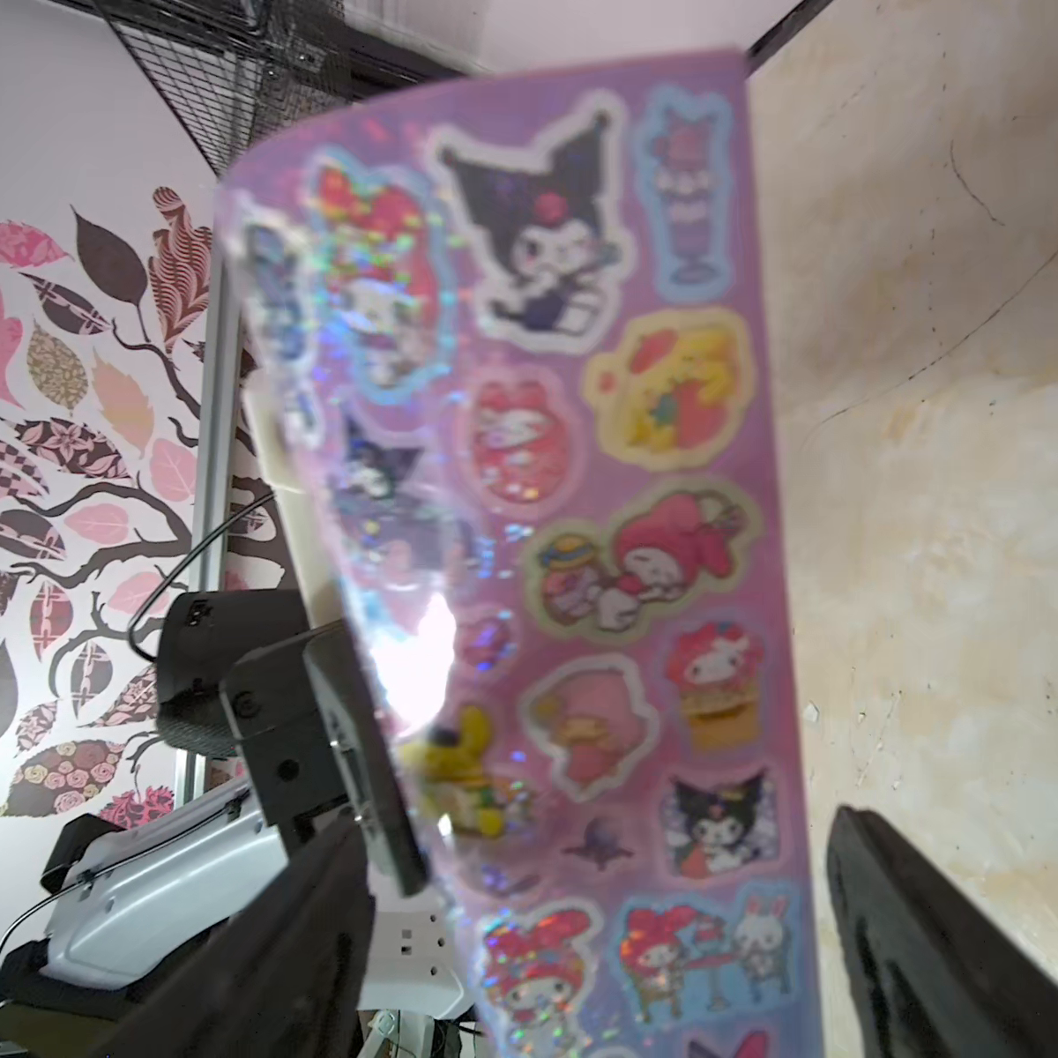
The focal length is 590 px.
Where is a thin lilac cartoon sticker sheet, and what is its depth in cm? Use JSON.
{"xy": [490, 244], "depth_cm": 6.4}
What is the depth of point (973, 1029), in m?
0.063
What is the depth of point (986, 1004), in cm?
6.2
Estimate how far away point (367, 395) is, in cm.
6.9
